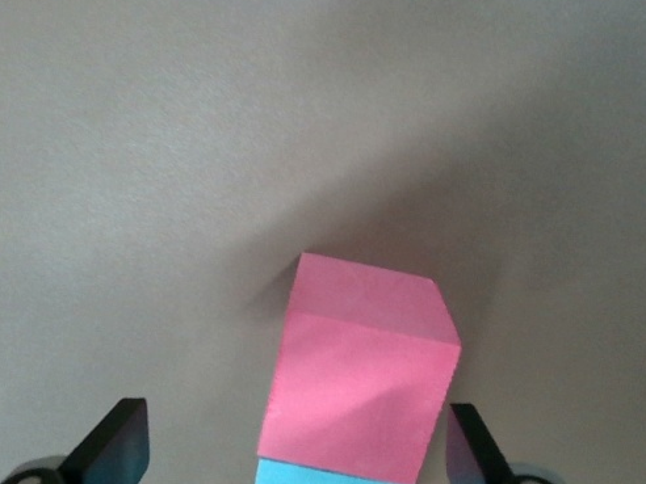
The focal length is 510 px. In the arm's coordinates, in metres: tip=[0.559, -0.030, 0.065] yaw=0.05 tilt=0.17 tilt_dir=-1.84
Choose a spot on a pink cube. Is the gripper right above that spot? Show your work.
Pink cube: pixel (360, 371)
Spot straight below the gripper: (302, 404)
Offset right in the image ~ 0.021 m
Offset up in the image ~ 0.013 m
Image right, in the arm's axes = (cos(yaw), sin(yaw)) = (cos(0.05), sin(0.05)) = (0.999, 0.050)
Image up, in the arm's axes = (-sin(yaw), cos(yaw)) = (-0.050, 0.999)
Move = offset right * image right + offset up * image up = 0.021 * (0.999, 0.050) + 0.013 * (-0.050, 0.999) = (0.020, 0.014) m
Target = tip + move = (0.559, -0.030) + (0.020, 0.014) = (0.579, -0.016) m
Length of the move = sqrt(0.020**2 + 0.014**2) = 0.024 m
Lined up (within 0.02 m)? 0.024 >= 0.02, so no
